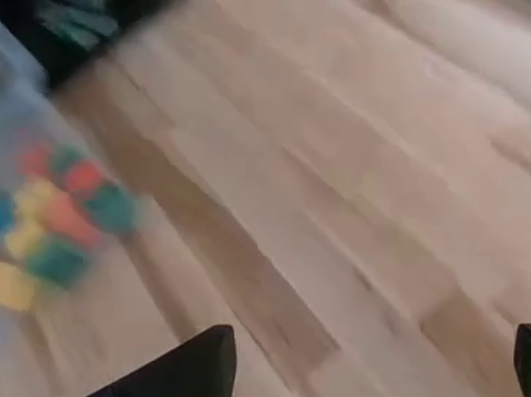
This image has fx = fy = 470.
gripper approach distance the small orange block at (83, 230) ... 30.2 cm
the yellow block at (5, 285) observed depth ... 40.9 cm
forward reach from the gripper tips to the small green block at (57, 262) ... 28.1 cm
lateral gap from the fingertips to the small green block at (57, 262) ... left by 25.1 cm
required lateral move for the yellow block at (5, 285) ... left
